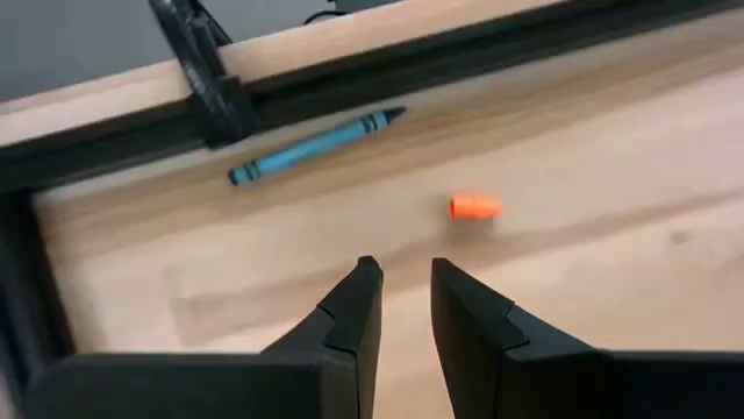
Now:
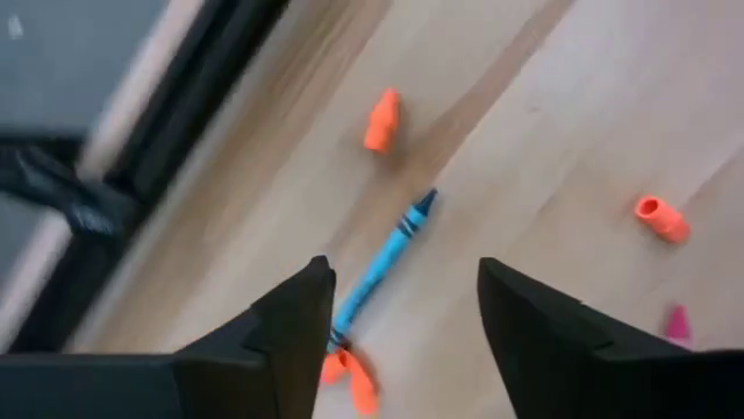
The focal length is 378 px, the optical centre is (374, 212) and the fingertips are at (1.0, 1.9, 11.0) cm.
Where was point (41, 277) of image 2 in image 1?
[111, 117]
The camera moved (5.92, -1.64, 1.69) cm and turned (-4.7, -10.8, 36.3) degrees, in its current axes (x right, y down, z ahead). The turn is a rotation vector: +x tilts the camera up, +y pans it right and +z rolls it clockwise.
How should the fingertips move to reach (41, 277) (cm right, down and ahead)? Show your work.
In image 1: (111, 117)
Lens distortion: small
With the camera's turn undone = (111, 117) rotated by (4.7, 10.8, -36.3) degrees = (188, 235)
Disparity in x = 188 − 41 = 147 px
Pixels from centre = 188 − 374 = -186 px
Depth = (focal length × move right − pixels from centre × move ahead) ÷ disparity = (378 × 5.92 − (-186) × 1.69) ÷ 147 = (2237.76 − (-314.34)) ÷ 147 = 2552.1 ÷ 147 = 17.4 cm
Right of the camera ≈ -15.6 cm
Down from the camera ≈ 3.0 cm
Offset = (right, down, depth) − fingertips = (-15.6, 3.0, 17.4) − (1.0, 1.9, 11.0) = (-16.6, 1.1, 6.4) cm
Between the fingers? no
